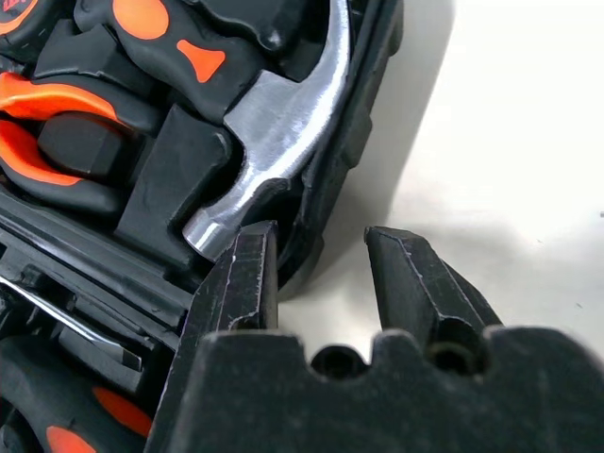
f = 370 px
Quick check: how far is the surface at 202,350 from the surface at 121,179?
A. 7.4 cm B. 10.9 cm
B.
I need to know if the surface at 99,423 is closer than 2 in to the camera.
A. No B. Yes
A.
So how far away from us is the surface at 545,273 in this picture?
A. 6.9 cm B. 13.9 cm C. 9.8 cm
C.
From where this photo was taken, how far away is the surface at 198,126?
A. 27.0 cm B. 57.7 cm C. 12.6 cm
C.
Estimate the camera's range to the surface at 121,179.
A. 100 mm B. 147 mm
B.
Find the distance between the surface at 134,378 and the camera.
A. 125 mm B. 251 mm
A.
